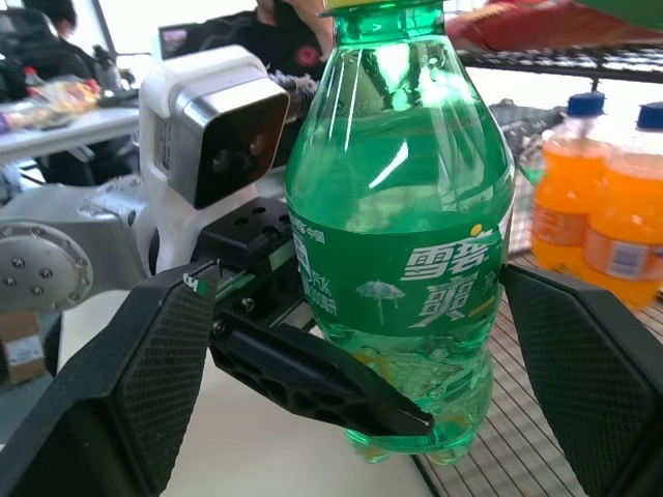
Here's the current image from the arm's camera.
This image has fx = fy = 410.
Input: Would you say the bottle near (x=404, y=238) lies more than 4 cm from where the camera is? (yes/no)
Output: Yes.
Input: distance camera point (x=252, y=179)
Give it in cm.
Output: About 14.9 cm.
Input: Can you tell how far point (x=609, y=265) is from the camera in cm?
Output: About 31.5 cm.
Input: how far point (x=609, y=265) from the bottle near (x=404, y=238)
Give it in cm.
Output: About 30.6 cm.
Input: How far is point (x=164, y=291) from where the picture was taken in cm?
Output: About 7.4 cm.
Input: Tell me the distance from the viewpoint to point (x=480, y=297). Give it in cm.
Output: About 10.2 cm.
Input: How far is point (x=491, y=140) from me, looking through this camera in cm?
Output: About 9.0 cm.
